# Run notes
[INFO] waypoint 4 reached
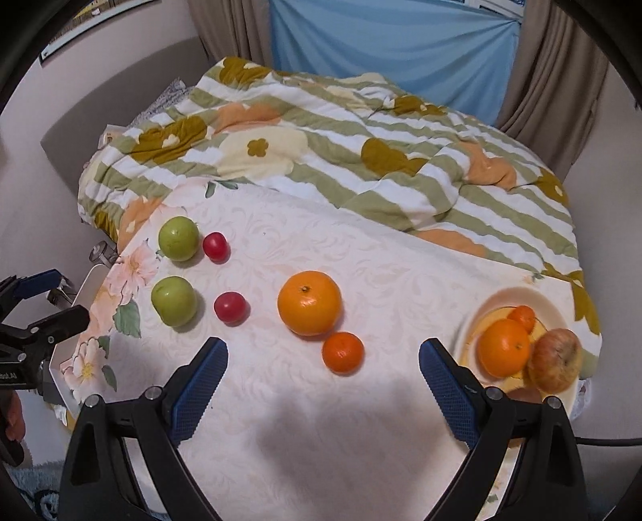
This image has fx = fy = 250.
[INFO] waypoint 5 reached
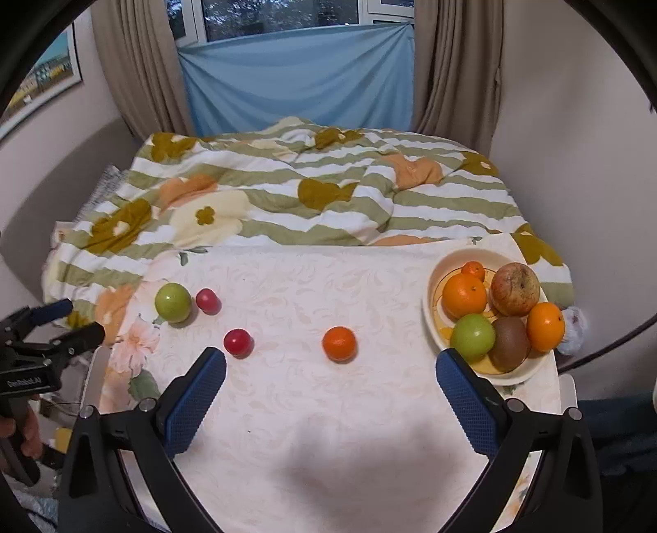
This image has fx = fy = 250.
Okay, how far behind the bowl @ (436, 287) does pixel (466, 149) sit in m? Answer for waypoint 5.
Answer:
Approximately 0.646 m.
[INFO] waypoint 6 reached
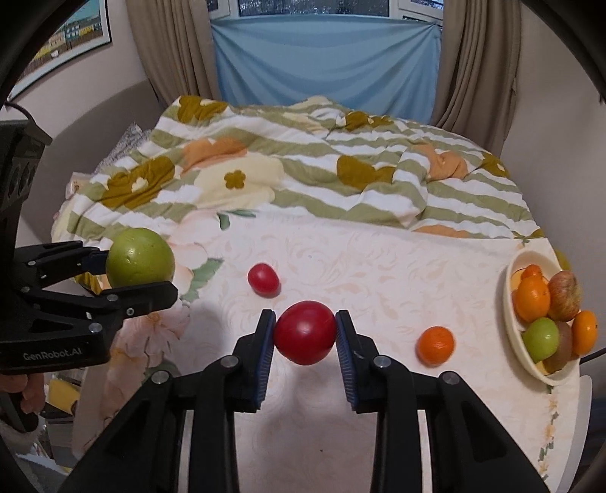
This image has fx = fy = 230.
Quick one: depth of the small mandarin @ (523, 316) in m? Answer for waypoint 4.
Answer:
Around 0.194 m.
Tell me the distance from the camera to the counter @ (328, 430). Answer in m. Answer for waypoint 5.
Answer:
It's roughly 0.227 m from the lens.
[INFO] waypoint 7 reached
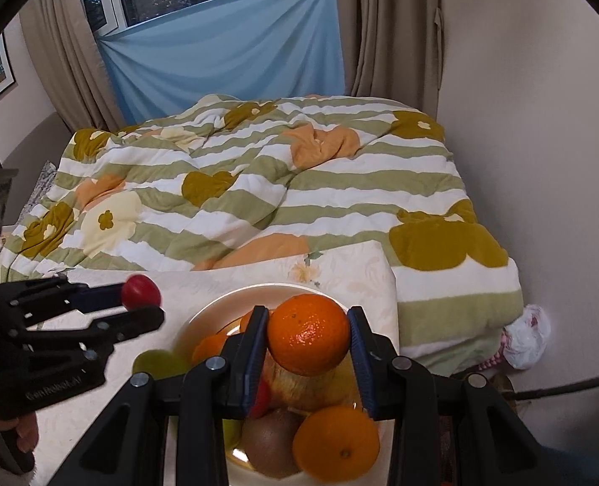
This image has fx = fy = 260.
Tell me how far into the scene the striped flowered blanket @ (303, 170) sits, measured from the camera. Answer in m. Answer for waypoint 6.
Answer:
Depth: 0.641 m.
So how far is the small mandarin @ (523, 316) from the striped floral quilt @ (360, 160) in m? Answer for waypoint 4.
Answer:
Best guess: 0.544 m.
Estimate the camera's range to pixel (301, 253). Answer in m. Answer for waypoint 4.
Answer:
It's about 0.278 m away.
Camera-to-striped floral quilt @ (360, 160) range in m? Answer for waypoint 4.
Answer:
I'd estimate 0.599 m.
